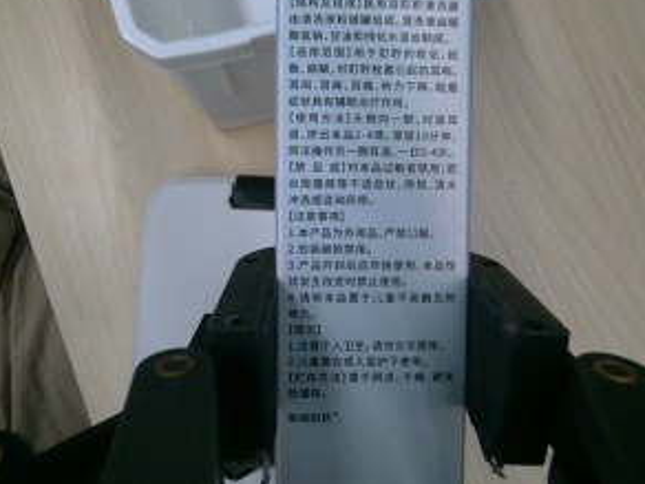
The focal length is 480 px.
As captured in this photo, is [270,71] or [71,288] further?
[71,288]

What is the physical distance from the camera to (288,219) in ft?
0.288

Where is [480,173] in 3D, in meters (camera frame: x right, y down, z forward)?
(0.110, -0.048, 0.337)

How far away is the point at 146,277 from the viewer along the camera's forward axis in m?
0.293

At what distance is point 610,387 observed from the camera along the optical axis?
0.209 feet

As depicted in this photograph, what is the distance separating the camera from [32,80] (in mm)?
329

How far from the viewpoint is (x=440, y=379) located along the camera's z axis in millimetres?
89

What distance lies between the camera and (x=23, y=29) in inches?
13.10

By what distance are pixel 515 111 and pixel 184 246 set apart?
0.808 feet

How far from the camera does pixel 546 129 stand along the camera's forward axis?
0.342 metres

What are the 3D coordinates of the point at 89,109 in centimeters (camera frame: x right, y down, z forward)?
(-16.0, -9.1, 32.9)

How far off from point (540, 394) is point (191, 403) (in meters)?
0.051

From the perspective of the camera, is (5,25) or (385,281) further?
(5,25)

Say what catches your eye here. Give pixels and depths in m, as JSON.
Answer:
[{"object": "carton", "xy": [369, 184], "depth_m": 0.089}]

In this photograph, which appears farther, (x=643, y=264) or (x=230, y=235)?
(x=643, y=264)

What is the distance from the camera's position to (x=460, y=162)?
3.51 inches

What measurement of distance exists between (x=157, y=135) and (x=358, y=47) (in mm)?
271

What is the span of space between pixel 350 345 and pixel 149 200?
27.0 centimetres
